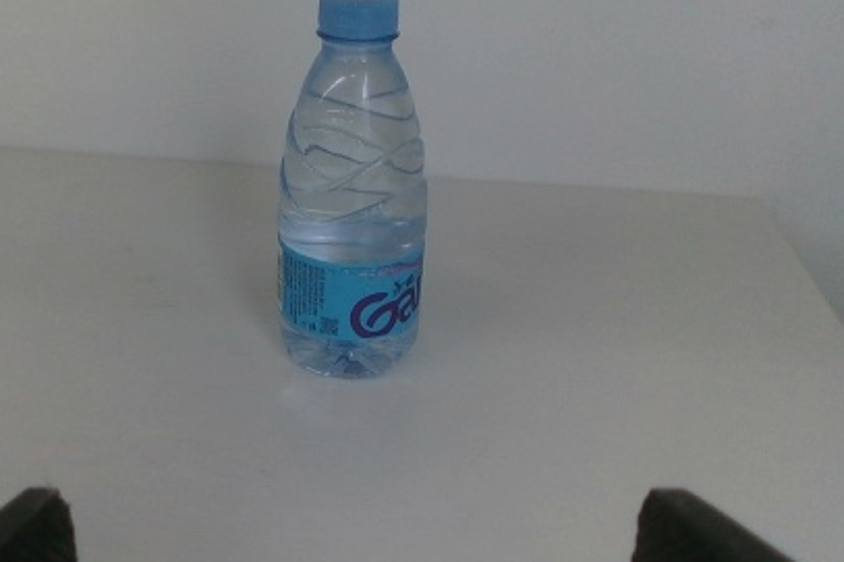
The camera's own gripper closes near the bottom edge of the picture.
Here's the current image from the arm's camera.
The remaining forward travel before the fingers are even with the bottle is 11 inches.
